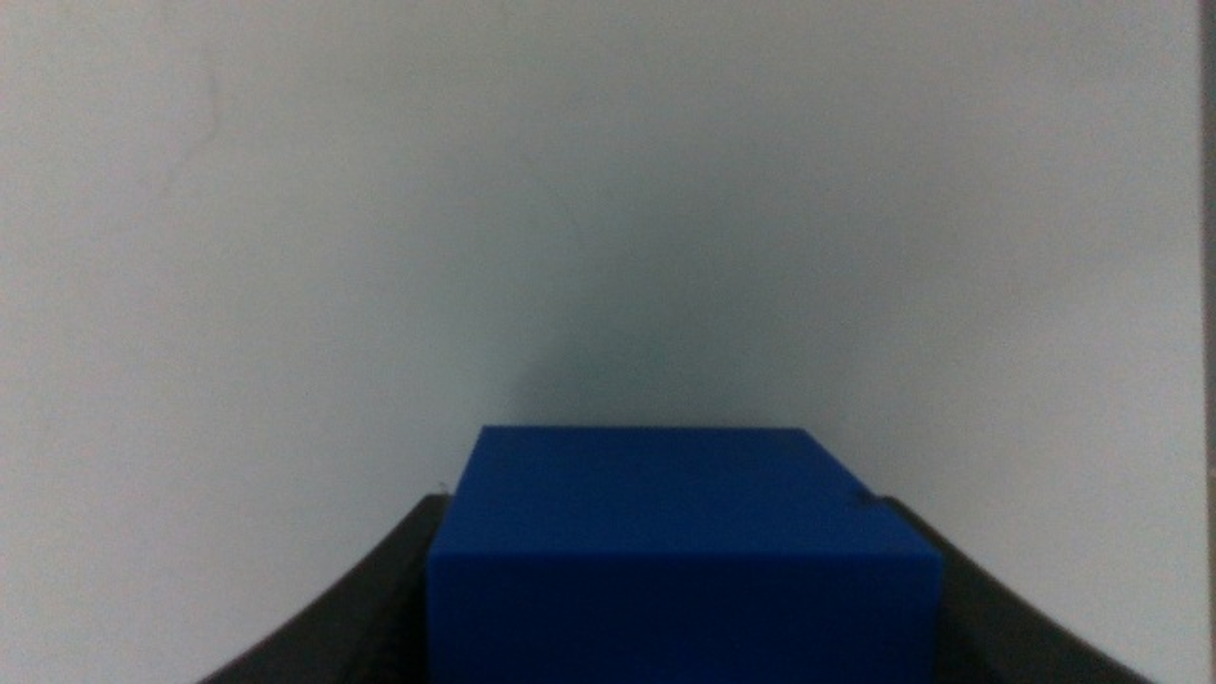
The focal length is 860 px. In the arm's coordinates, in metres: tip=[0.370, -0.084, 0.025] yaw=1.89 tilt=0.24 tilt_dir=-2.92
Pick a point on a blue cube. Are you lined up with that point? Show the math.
Blue cube: pixel (679, 551)
Where the gripper would land: (656, 569)
Gap right in the image ≈ 0.001 m
Gap up in the image ≈ 0.010 m
Image right, in the arm's axes = (cos(yaw), sin(yaw)) = (cos(1.89), sin(1.89)) = (-0.314, 0.949)
Image up, in the arm's axes = (-sin(yaw), cos(yaw)) = (-0.949, -0.314)
Move = gap right × image right + gap up × image up = 0.001 × (-0.314, 0.949) + 0.010 × (-0.949, -0.314) = (-0.010, -0.002) m
Goal = tip + move = (0.370, -0.084) + (-0.010, -0.002) = (0.360, -0.086) m
Length of the move = √((-0.010)² + (-0.002)²) = 0.010 m
Lined up (within 0.02 m)? 0.010 < 0.02, so yes
